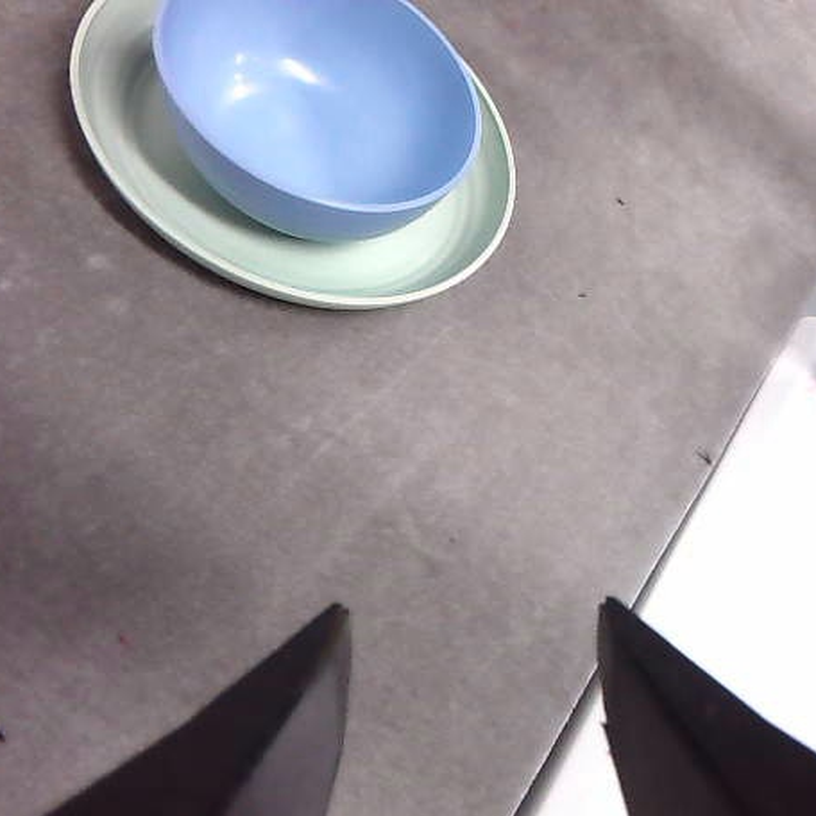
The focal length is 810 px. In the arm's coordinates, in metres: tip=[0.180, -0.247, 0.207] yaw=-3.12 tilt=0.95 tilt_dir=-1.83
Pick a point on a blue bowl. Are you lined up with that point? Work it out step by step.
Blue bowl: at (319, 110)
Spot straight below the gripper: (284, 790)
Offset right in the image ≈ -0.022 m (measured parallel to the ground, though from here the point appears right of the landing spot)
Offset up in the image ≈ 0.303 m
Image right, in the arm's axes = (cos(yaw), sin(yaw)) = (cos(-3.12), sin(-3.12)) = (-1.000, -0.022)
Image up, in the arm's axes = (-sin(yaw), cos(yaw)) = (0.022, -1.000)
Move = offset right × image right + offset up × image up = -0.022 × (-1.000, -0.022) + 0.303 × (0.022, -1.000) = (0.029, -0.303) m
Goal = tip + move = (0.180, -0.247) + (0.029, -0.303) = (0.209, -0.550) m
Length of the move = √(0.029² + (-0.303)²) = 0.304 m
Lined up (within 0.02 m)? 0.304 ≥ 0.02, so no
